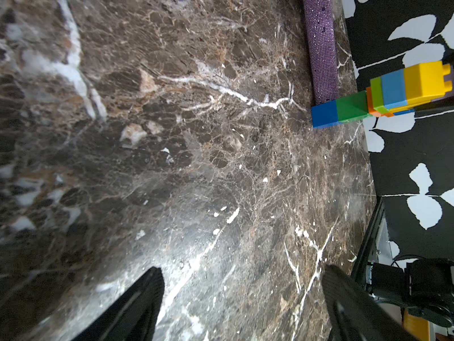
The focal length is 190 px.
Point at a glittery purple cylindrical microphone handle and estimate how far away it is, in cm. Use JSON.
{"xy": [319, 25], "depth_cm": 29.7}
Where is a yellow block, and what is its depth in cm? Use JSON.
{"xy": [427, 87], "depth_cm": 18.9}
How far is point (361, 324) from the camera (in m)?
0.067
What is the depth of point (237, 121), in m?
0.191
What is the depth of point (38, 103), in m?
0.094
